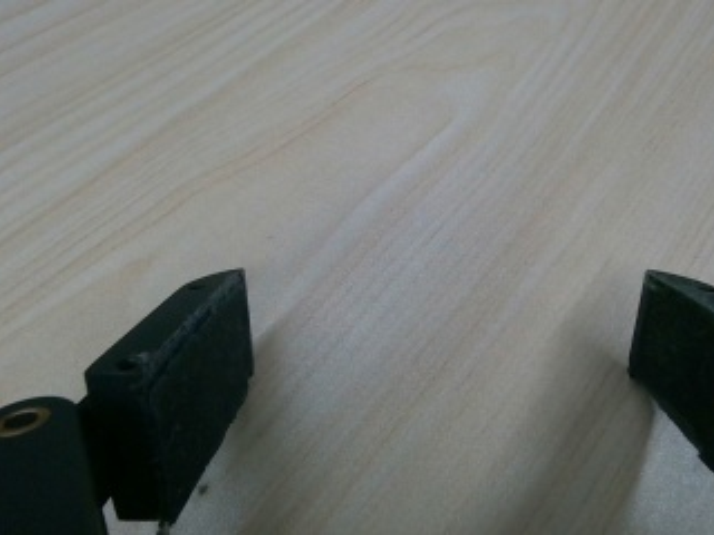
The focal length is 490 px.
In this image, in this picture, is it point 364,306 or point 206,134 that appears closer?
point 364,306

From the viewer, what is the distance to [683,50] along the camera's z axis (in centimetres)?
14.4

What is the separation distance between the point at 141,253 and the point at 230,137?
4.0cm

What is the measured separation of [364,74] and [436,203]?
5.2 centimetres

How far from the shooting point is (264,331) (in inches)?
4.30

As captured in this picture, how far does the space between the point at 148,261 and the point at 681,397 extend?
0.114 metres

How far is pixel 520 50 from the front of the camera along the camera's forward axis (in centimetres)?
14.7

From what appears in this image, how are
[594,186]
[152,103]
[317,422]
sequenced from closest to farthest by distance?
[317,422] → [594,186] → [152,103]

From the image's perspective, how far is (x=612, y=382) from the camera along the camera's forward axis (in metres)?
0.098

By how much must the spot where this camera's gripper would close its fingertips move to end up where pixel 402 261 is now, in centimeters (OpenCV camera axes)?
(-0.9, -0.9, 0.3)

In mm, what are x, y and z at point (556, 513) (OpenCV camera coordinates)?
(37, 46, 87)

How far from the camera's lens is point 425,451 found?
0.310 ft

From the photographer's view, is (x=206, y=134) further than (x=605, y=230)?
Yes

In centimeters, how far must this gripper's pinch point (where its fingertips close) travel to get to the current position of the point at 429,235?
1.7

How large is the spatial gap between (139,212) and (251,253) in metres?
0.032

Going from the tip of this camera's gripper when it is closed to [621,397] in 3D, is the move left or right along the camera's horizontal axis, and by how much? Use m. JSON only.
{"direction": "right", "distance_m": 0.035}

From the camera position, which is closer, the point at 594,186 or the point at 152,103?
the point at 594,186

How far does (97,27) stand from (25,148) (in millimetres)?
51

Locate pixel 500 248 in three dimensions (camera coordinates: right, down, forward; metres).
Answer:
(0.035, -0.005, 0.115)

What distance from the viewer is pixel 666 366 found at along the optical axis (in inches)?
3.06

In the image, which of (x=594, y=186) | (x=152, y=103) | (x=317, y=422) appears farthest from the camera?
(x=152, y=103)

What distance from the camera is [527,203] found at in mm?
120

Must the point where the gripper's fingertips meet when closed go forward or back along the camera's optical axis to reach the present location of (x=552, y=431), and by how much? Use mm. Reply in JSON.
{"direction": "back", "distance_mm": 18}

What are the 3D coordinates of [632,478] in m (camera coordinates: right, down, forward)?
(0.053, 0.041, 0.089)

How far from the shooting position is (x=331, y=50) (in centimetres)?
15.2

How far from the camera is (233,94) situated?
14.5 cm
